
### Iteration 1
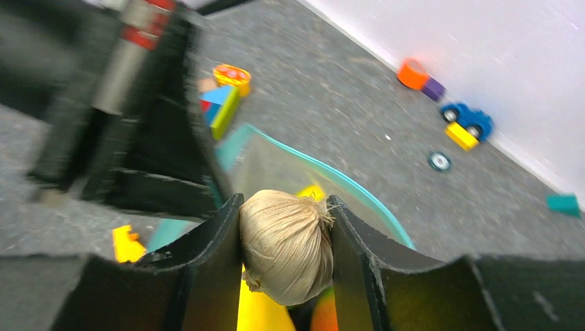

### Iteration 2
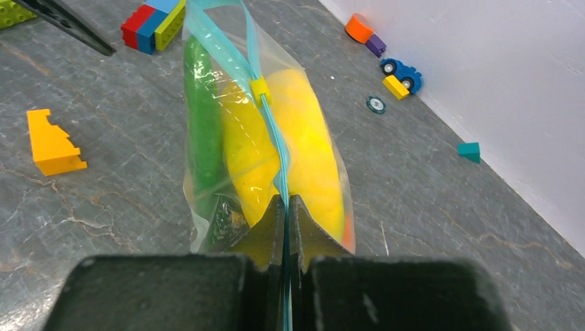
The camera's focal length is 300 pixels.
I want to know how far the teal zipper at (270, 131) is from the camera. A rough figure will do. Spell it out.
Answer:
Sixteen centimetres
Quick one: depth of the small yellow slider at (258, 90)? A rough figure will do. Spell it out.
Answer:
Sixteen centimetres
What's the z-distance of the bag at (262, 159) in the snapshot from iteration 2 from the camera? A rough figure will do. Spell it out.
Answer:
Sixteen centimetres
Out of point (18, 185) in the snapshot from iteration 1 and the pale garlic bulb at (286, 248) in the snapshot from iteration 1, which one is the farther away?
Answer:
Point (18, 185) in the snapshot from iteration 1
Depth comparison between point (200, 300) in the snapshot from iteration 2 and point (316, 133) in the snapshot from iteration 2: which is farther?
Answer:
Point (316, 133) in the snapshot from iteration 2
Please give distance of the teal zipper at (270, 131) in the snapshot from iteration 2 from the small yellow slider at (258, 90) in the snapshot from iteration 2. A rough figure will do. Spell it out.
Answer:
Two centimetres
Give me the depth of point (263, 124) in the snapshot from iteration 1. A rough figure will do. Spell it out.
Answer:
Fifty-one centimetres
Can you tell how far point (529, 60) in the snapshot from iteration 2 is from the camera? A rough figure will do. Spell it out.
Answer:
Forty-eight centimetres
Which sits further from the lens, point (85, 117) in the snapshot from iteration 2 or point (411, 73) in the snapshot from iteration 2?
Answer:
Point (411, 73) in the snapshot from iteration 2
